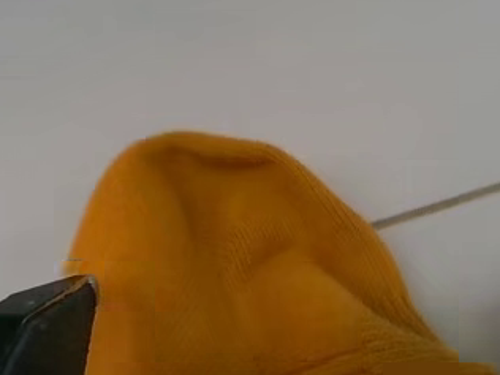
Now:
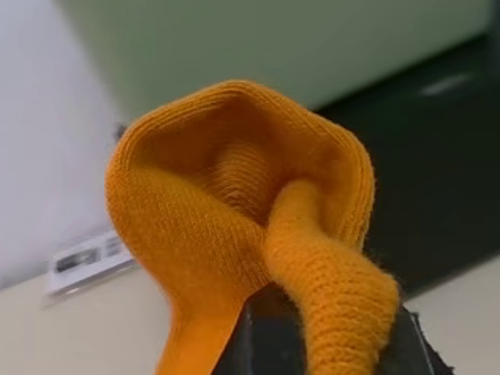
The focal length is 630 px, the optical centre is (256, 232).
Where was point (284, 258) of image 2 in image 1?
moved
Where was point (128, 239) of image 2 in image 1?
moved
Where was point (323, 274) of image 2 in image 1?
moved
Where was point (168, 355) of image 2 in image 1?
moved
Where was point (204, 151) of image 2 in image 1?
moved
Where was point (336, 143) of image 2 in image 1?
moved
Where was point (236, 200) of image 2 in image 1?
moved
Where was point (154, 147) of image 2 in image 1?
moved
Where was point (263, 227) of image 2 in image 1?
moved
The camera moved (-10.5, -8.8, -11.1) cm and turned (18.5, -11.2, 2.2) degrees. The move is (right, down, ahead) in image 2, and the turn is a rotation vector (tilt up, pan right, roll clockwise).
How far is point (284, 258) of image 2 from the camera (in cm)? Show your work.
In image 1: it moved, so can't triangulate
Depth ≈ 8.6 cm
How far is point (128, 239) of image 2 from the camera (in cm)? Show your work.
In image 1: it moved, so can't triangulate
Depth ≈ 10.2 cm
